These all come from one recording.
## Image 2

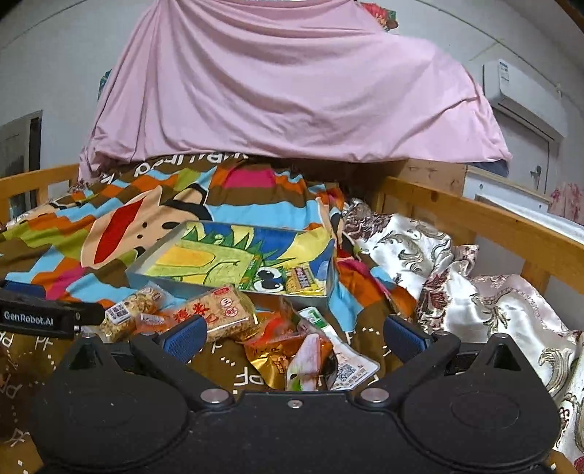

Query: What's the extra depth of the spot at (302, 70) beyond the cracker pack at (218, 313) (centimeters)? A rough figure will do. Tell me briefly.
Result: Around 42 cm deeper.
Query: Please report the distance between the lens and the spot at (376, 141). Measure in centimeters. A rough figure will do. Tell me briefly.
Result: Approximately 75 cm.
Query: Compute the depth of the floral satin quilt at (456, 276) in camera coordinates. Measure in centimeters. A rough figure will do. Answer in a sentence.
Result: That's 31 cm.
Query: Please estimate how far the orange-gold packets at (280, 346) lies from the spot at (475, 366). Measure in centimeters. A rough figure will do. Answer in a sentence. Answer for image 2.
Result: I'd say 24 cm.
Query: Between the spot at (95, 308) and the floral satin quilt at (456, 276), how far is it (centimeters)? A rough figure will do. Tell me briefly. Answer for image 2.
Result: Somewhere around 39 cm.
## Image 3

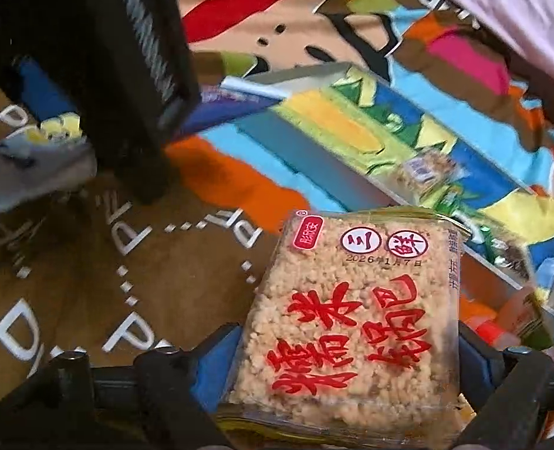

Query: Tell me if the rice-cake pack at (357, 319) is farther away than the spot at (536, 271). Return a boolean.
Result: false
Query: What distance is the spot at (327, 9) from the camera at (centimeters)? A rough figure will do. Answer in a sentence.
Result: The spot at (327, 9) sits about 58 cm away.
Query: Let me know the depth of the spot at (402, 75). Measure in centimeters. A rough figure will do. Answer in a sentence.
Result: The camera is 59 cm from the spot at (402, 75).
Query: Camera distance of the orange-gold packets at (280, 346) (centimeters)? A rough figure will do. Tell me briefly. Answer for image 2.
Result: About 28 cm from the camera.
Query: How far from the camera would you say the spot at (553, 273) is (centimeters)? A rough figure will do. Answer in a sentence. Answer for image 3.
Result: I'd say 38 cm.
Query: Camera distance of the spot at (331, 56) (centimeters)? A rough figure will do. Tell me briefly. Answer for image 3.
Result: Somewhere near 56 cm.
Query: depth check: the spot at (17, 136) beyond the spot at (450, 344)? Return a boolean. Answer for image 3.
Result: true
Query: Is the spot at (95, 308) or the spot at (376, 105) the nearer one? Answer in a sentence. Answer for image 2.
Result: The spot at (95, 308) is closest.
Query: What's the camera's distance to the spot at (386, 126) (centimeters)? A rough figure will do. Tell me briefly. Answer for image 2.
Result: Looks like 73 cm.
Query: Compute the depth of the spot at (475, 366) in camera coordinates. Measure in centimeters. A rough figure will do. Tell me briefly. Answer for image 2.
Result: 6 cm.
